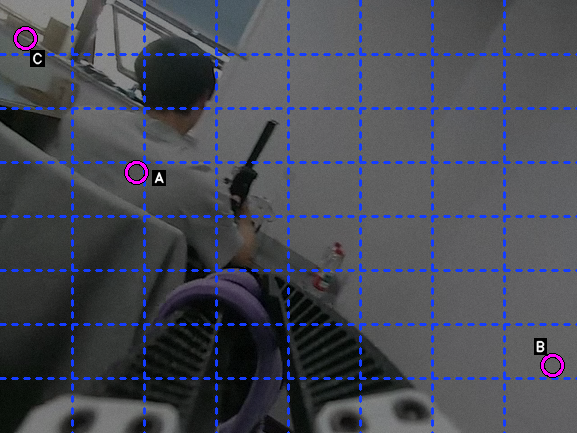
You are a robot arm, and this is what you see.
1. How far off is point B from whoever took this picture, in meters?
0.81 m
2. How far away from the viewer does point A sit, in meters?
0.95 m
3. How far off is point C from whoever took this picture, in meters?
2.30 m
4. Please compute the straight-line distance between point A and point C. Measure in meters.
2.00 m
